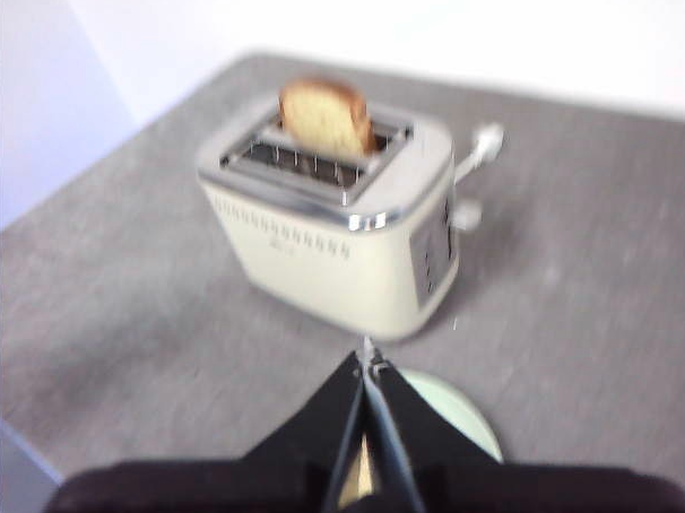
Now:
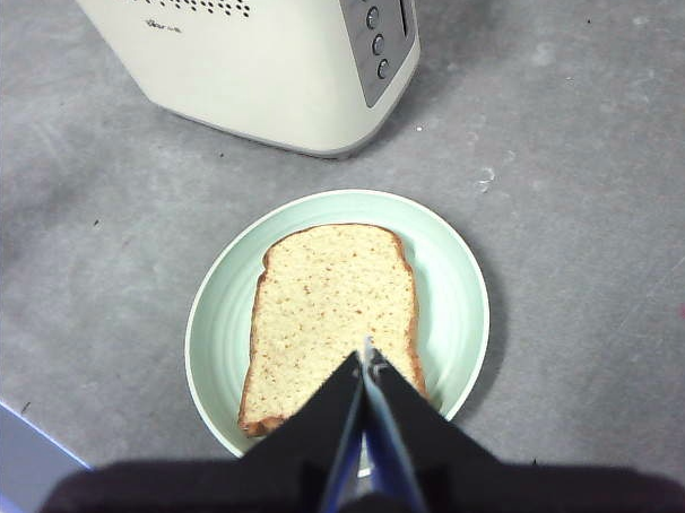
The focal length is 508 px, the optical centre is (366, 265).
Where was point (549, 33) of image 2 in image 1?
[558, 258]
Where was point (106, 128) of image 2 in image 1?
[209, 294]
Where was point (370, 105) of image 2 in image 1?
[420, 309]
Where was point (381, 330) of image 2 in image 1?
hidden
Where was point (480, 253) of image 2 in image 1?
[501, 436]
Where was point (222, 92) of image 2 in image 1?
[312, 289]
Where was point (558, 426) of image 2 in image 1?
out of view
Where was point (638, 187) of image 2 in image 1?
[625, 394]
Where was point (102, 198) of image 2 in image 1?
[202, 353]
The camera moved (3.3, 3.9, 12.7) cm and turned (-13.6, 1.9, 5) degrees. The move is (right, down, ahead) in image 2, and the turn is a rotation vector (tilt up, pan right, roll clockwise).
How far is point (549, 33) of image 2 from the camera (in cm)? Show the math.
Same point in image 1: (558, 258)
Lens distortion: small
Without the rotation = (558, 258) rotated by (13.6, -1.9, -5) degrees = (539, 119)
Parallax in y = 119 - 33 = 86 px
Pixels from centre = 119 - 265 = -146 px
Depth = (focal length * move down - pixels from centre * move ahead) / parallax = (508 * 3.9 - (-146) * 12.7) / 86 = (1981.2 - (-1854.2)) / 86 = 3835.4 / 86 = 44.6 cm
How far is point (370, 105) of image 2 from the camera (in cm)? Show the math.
Same point in image 1: (420, 309)
Lens distortion: small
Without the rotation = (420, 309) rotated by (13.6, -1.9, -5) degrees = (402, 184)
Parallax in y = 184 - 105 = 79 px
Pixels from centre = 184 - 265 = -81 px
Depth = (focal length * move down - pixels from centre * move ahead) / parallax = (508 * 3.9 - (-81) * 12.7) / 79 = (1981.2 - (-1028.7)) / 79 = 3009.9 / 79 = 38.1 cm
